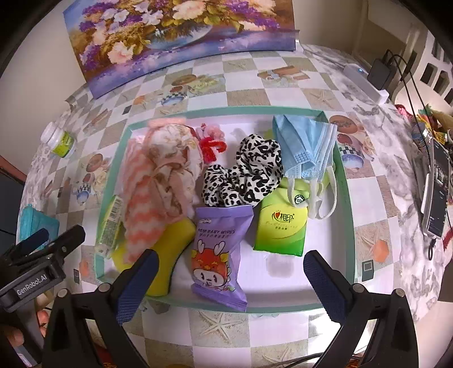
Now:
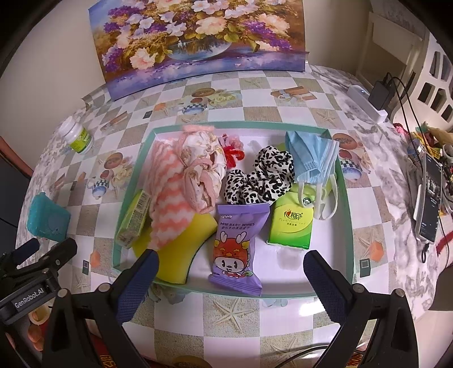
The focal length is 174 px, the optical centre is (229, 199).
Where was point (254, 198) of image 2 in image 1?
[234, 199]
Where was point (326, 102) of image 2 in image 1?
[320, 82]
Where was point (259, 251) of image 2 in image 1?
[245, 258]
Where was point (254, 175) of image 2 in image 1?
[236, 169]
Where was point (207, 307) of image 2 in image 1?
[193, 317]
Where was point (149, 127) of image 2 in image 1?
[128, 123]
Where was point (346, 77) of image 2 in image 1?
[341, 56]
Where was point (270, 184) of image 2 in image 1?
[254, 182]
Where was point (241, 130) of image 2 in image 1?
[223, 118]
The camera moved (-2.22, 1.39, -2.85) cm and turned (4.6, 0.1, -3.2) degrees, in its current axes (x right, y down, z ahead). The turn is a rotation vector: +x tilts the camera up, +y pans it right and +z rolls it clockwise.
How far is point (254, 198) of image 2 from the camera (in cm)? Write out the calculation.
Same point in image 1: (234, 199)
Lens distortion: small
Corrected for the turn = (234, 199) rotated by (-4.6, -0.1, 3.2) degrees = (233, 213)
Disparity in x = 233 - 254 = -21 px
Pixels from centre = 233 - 229 = 4 px
Depth = (focal length · move right - pixels from centre · move ahead) / disparity = (174 · (-2.22) - 4 · (-2.85)) / (-21) = (-386.28 - (-11.4)) / (-21) = -374.88 / (-21) = 17.9 cm
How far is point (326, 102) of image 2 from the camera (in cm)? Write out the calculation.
Same point in image 1: (320, 82)
Lens distortion: too large to triangulate
Depth ≈ 29.1 cm
